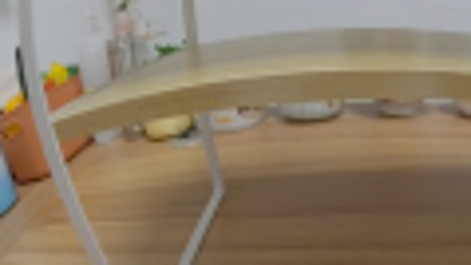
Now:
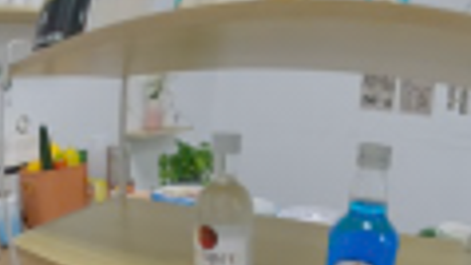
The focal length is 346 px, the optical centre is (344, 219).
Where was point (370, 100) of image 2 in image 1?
out of view
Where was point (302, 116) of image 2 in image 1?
out of view
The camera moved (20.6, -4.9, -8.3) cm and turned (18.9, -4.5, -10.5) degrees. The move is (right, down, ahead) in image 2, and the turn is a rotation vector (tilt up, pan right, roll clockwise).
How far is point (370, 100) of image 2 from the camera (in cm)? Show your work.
Same point in image 1: out of view, so can't triangulate
Depth ≈ 188.0 cm
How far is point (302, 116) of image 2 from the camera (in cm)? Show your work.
Same point in image 1: out of view, so can't triangulate
Depth ≈ 195.1 cm
